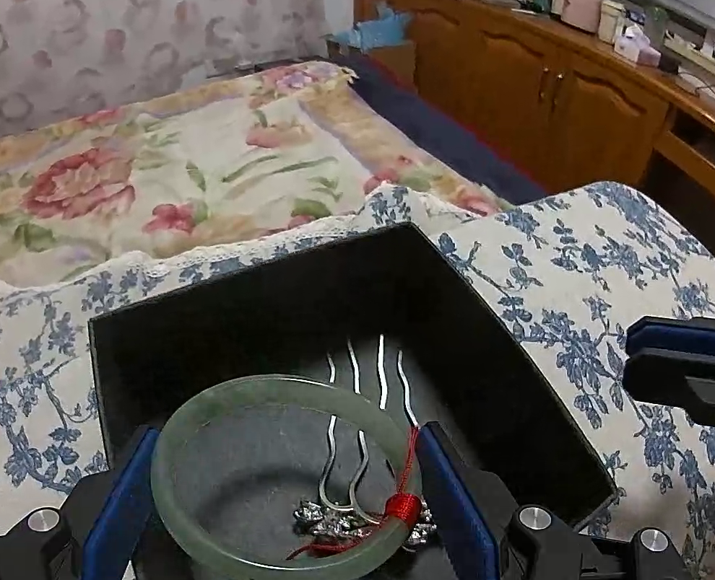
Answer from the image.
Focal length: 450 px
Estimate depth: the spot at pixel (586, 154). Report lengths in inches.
I'd say 47.8in.
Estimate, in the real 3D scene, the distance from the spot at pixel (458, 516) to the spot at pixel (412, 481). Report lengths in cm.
Roughly 2.7cm in a straight line.
